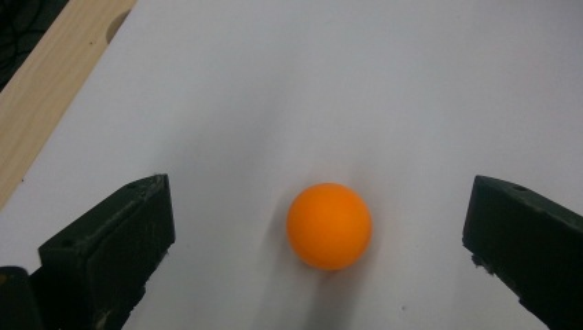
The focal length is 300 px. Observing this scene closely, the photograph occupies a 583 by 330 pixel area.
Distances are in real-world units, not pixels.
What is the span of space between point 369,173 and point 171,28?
0.609 ft

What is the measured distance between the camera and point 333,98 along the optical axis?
0.191 m

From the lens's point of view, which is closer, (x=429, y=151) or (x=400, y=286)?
(x=400, y=286)

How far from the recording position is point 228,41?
0.218 meters

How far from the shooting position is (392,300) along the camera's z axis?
5.86 inches

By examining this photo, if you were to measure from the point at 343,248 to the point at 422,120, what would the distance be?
0.324 ft

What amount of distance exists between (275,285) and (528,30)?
0.223 metres

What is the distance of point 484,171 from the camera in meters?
0.165

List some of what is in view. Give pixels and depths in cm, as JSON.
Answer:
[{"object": "ball", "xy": [329, 226], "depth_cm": 12.7}]

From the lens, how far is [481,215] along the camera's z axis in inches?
2.88

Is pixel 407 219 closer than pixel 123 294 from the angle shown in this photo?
No

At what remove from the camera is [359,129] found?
0.597ft

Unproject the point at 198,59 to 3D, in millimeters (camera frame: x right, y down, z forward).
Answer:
(-67, -76, 216)

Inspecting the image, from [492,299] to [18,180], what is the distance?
1.008 feet

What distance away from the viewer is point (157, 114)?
0.668 ft

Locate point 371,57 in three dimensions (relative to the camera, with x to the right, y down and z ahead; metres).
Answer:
(0.054, -0.072, 0.199)

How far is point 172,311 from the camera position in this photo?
159 millimetres

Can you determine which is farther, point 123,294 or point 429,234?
point 429,234
